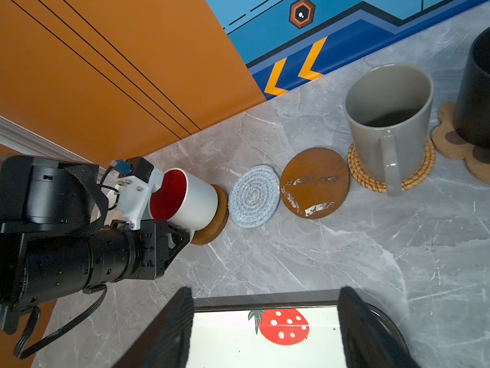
Tell me the along-axis distance from the gripper's tips to the brown wooden disc. In cm, please. Number only. -> 25.6
Should the TCP slide left or right to align with the brown wooden disc? -> left
how far sideways is the tan rattan round from the tool tip
In cm, please. Number only. Positive means right. -> 19.3
